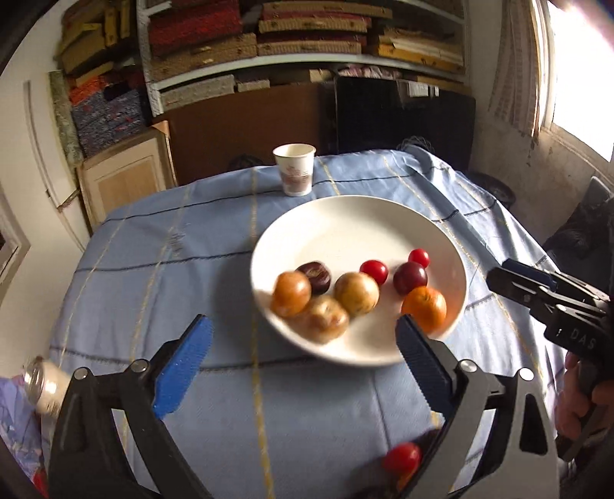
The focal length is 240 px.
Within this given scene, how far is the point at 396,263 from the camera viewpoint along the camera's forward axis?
0.955ft

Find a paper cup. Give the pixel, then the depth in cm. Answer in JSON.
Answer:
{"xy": [294, 169], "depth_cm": 38.7}

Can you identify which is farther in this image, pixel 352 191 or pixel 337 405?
pixel 352 191

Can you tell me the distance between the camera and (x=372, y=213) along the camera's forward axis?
1.140 feet

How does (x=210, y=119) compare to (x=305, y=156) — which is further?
(x=210, y=119)

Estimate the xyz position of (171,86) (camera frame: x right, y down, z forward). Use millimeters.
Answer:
(-671, -850, 835)

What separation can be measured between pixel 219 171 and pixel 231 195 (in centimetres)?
83.5

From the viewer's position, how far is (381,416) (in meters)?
0.167

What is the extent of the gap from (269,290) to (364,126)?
1.127 metres

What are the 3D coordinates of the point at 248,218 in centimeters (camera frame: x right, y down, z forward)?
(-9.4, -5.9, 38.9)

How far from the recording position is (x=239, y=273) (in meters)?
0.300

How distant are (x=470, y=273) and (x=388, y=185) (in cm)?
25.0

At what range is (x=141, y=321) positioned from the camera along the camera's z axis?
0.244 m

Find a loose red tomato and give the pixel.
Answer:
(401,456)

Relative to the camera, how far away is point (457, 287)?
22.8cm

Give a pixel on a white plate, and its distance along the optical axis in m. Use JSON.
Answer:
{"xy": [345, 223], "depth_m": 0.347}

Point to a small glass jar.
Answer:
(44,383)

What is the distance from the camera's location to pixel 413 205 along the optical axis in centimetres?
39.6

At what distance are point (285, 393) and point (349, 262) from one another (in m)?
0.176

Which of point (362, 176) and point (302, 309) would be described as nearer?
point (302, 309)

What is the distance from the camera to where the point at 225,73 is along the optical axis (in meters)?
0.907
